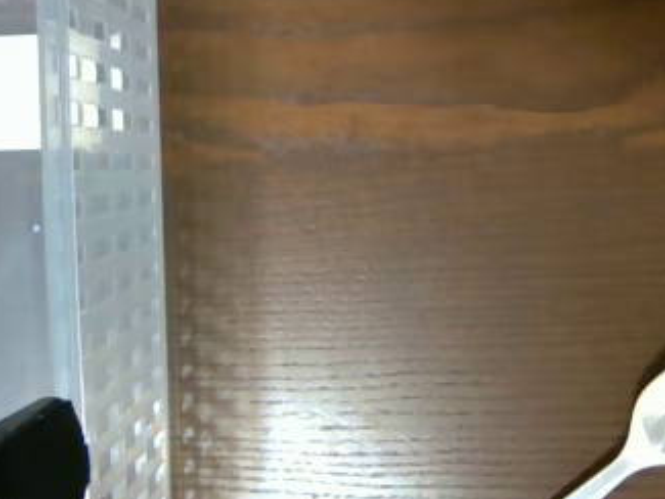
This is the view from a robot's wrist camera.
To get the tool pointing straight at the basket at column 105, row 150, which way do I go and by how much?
86 mm left and 0 mm up
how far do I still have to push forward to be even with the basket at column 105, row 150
About 127 mm
